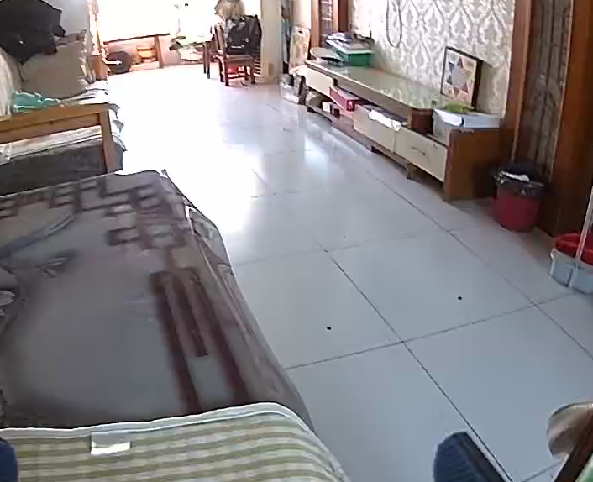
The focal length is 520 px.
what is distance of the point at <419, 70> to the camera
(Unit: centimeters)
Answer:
311.6 cm
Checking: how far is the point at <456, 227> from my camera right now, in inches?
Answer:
88.9 in
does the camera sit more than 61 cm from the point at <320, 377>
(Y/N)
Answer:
Y
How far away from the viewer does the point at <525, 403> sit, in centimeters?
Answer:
131.7 cm
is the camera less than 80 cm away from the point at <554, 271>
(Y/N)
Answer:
N
